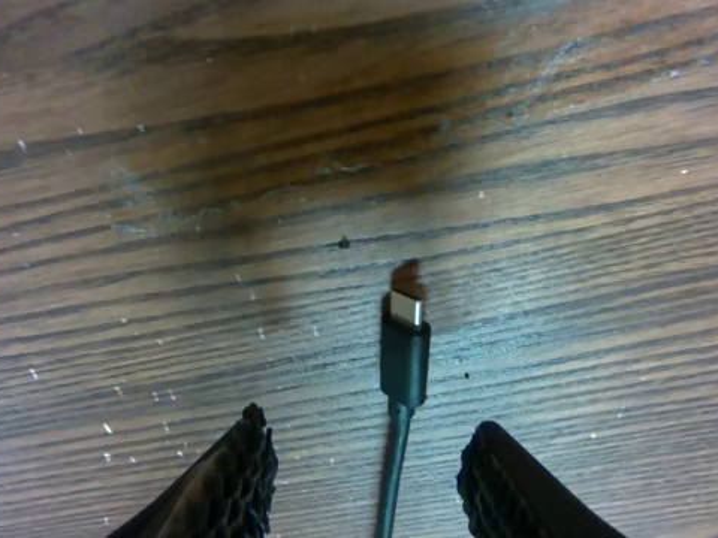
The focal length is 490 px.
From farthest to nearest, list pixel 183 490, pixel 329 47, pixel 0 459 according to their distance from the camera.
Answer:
pixel 0 459 → pixel 329 47 → pixel 183 490

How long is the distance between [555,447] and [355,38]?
115 mm

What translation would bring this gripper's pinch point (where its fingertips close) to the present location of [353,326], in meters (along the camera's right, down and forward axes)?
(-0.005, -0.021, 0.020)

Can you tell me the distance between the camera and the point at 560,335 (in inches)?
4.51

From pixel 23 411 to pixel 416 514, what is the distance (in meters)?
0.112

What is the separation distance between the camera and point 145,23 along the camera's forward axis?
8.8 cm

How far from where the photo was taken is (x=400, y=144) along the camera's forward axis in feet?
0.314

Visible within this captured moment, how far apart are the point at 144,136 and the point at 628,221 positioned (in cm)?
10.1

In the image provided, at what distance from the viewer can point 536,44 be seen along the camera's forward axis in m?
0.087

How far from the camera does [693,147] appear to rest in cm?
9.4

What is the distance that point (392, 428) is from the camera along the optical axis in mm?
129

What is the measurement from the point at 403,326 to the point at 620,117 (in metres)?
0.062

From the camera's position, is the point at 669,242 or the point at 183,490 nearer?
the point at 183,490

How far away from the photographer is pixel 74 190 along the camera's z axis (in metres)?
0.102

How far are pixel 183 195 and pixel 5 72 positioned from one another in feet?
0.123

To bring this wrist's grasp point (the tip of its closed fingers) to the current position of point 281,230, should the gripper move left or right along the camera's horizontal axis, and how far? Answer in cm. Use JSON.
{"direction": "left", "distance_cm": 2.1}

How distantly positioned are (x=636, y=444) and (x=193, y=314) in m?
0.122

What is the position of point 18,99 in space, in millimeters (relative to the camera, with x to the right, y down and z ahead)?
(-64, -32, 94)

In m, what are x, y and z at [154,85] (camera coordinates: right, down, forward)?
(-0.038, -0.034, 0.092)

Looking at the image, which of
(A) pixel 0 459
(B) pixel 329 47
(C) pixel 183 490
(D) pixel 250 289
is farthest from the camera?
(A) pixel 0 459

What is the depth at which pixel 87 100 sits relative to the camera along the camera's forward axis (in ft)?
0.308

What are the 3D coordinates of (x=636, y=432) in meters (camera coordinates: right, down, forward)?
(0.076, 0.045, 0.128)

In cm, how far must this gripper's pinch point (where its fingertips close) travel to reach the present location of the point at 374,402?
3.0

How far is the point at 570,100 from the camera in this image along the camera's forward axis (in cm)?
9.1

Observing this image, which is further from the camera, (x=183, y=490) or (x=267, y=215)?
(x=267, y=215)

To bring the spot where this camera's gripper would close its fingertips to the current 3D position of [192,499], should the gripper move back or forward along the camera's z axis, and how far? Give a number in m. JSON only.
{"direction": "back", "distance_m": 0.031}

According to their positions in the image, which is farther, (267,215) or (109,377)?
(109,377)
